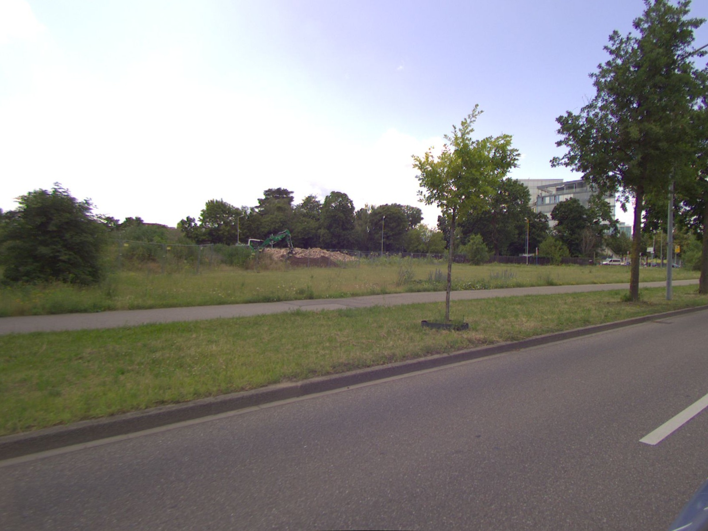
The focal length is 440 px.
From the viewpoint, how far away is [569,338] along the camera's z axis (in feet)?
28.6

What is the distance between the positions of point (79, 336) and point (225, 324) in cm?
252

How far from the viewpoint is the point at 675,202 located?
19833 millimetres

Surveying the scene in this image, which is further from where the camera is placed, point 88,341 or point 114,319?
point 114,319

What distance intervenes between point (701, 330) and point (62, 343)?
12.9 metres

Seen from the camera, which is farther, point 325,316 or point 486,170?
point 325,316

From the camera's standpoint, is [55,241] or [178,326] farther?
[55,241]

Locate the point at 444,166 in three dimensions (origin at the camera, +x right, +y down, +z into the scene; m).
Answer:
(1.85, -1.96, 8.91)

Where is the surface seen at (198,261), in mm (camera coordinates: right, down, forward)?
(-11778, -294, 33906)

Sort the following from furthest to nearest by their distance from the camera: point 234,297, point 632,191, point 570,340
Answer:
point 632,191 → point 234,297 → point 570,340

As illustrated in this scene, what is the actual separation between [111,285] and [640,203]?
66.9ft

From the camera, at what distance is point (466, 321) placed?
9.70m

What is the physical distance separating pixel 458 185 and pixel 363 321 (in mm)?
3332

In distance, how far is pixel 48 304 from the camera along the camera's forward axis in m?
10.5

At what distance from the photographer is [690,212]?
22.7m

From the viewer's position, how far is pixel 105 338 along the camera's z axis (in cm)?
751

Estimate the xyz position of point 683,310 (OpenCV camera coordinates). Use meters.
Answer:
(10.47, 1.38, 13.59)

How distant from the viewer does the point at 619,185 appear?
15.0 metres

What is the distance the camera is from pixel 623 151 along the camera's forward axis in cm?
1551

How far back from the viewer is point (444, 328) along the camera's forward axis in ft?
27.9

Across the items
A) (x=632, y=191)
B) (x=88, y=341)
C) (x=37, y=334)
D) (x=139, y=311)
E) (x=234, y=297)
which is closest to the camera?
(x=88, y=341)

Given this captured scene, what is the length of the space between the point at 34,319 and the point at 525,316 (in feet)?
36.5

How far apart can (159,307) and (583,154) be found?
14127 mm
